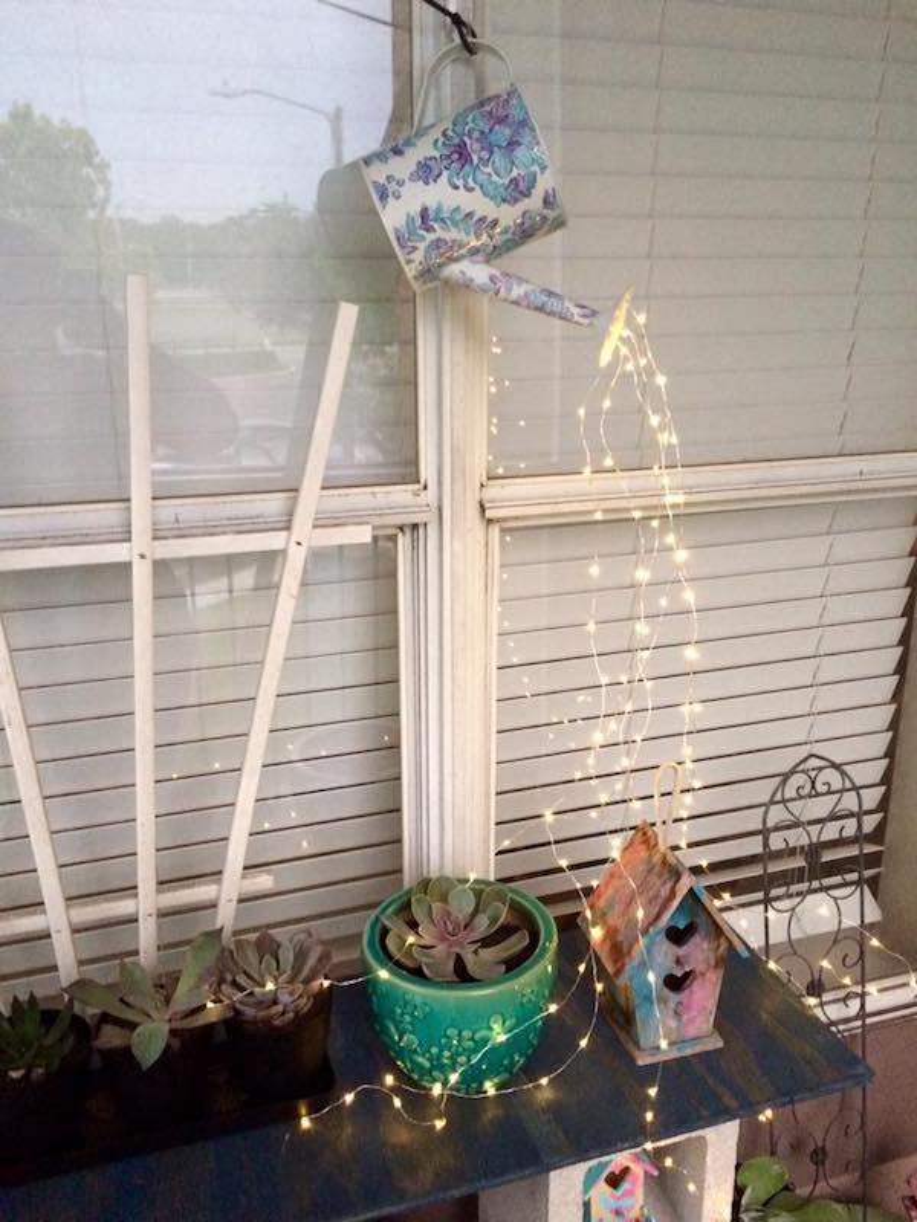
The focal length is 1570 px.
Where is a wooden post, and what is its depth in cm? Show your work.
Position in the image: (144, 610)
Edges: (138, 280), (150, 964)
Size in the image = sqrt((150 - 138)^2 + (964 - 280)^2) = 684 px
Physical size: about 57.7 cm
Depth = focal length * physical size / size in the image = 1570 * 57.7 / 684 = 132.4 cm
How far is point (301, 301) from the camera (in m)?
1.390
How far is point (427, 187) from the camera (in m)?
1.261
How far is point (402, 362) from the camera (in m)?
1.435
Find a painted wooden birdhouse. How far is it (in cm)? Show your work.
Position in the image: (659, 952)
Edges: (641, 827), (677, 1056)
Size in the image = sqrt((677 - 641)^2 + (1056 - 827)^2) = 232 px
Physical size: about 21.3 cm
Depth = focal length * physical size / size in the image = 1570 * 21.3 / 232 = 144.1 cm
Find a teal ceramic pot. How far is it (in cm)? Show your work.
Position in the image: (462, 1008)
Edges: (376, 1024), (552, 989)
Size in the image = sqrt((552 - 376)^2 + (1024 - 989)^2) = 179 px
Physical size: about 15.6 cm
Depth = focal length * physical size / size in the image = 1570 * 15.6 / 179 = 136.8 cm
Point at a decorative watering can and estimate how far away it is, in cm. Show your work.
Position in the image: (471, 194)
Edges: (425, 75), (514, 304)
Size in the image = sqrt((514 - 425)^2 + (304 - 75)^2) = 246 px
Physical size: about 19.8 cm
Depth = focal length * physical size / size in the image = 1570 * 19.8 / 246 = 126.4 cm
